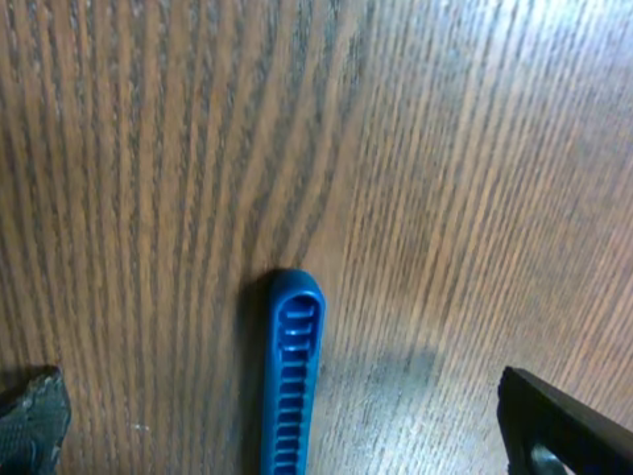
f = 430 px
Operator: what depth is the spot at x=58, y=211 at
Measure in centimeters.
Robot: approx. 7.6 cm
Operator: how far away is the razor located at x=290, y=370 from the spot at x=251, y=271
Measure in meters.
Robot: approx. 0.024 m
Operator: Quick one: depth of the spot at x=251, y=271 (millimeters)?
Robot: approx. 90 mm
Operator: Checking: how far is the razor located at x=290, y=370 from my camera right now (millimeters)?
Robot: approx. 94 mm
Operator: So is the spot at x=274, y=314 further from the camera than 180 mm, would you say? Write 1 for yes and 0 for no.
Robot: 0
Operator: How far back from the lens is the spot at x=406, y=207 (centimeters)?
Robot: approx. 9.3 cm
